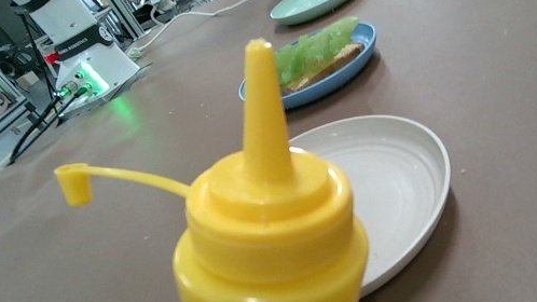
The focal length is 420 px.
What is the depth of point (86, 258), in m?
0.437
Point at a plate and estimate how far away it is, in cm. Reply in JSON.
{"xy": [395, 162], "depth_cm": 33.1}
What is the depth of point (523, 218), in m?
0.250
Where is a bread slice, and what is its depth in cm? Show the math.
Position in the image: (349, 52)
Endpoints: (291, 92), (362, 44)
Apparent span = √((362 - 291)² + (92 - 44)²) = 86 px
Actual span ≈ 10.9 cm
Depth = focal length × actual span / apparent span = 420 × 10.9 / 86 = 53.2 cm
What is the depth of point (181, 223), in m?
0.411
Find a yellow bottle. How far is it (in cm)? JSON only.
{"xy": [271, 257], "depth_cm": 8.4}
